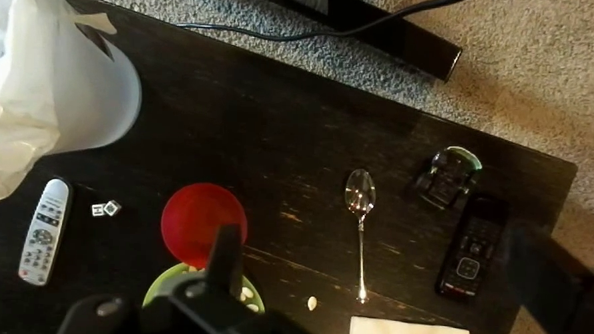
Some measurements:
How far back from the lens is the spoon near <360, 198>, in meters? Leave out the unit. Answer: 0.696
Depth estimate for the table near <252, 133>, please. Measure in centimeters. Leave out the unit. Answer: 70.6
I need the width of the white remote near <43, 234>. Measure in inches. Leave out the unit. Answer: 2.0
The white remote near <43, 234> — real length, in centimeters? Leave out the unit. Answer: 17.0
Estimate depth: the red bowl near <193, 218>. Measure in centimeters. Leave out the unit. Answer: 71.4
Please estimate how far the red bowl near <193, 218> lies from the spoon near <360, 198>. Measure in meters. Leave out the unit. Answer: 0.242
